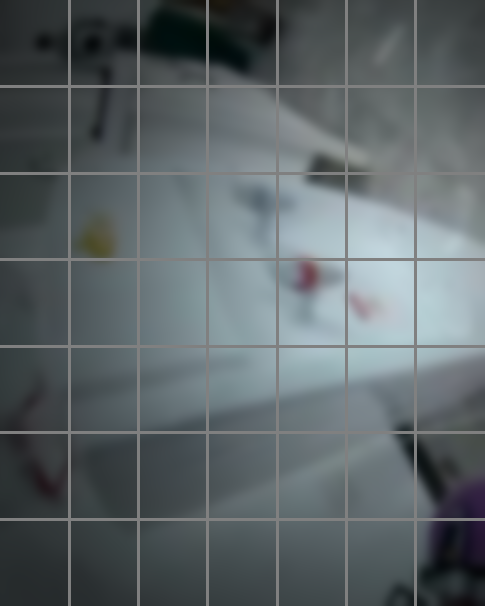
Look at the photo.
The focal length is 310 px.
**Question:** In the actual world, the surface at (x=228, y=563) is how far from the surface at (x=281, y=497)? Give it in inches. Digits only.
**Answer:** 7.3

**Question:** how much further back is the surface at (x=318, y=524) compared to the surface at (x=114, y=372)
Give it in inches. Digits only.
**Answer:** 15.8

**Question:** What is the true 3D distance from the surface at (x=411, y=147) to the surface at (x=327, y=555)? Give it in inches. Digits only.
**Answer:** 44.7

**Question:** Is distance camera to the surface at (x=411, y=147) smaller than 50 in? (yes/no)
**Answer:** Yes.

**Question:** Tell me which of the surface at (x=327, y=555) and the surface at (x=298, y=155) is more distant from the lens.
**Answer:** surface at (x=298, y=155)

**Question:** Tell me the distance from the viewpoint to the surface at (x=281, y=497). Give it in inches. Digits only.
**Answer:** 23.2

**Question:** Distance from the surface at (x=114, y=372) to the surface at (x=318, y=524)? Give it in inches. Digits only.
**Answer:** 25.2

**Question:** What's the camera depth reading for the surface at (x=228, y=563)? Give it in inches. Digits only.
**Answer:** 18.4

